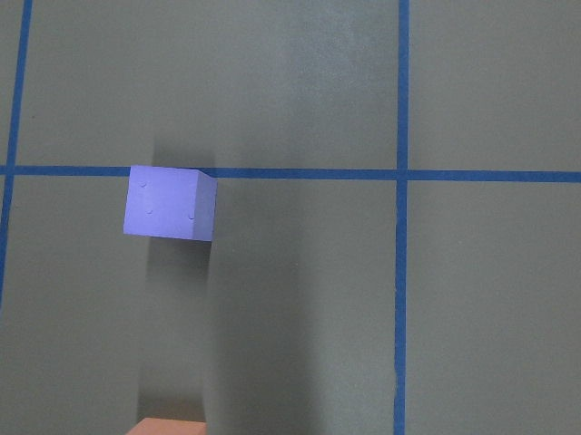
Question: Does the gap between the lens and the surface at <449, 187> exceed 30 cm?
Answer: yes

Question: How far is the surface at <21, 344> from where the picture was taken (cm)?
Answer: ~41.5 cm

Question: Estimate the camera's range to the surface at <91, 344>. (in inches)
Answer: ~16.1 in

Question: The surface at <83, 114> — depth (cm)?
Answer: ~43.2 cm

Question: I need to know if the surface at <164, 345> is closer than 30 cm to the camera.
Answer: no

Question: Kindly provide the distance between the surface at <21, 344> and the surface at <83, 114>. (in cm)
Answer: ~24.0 cm

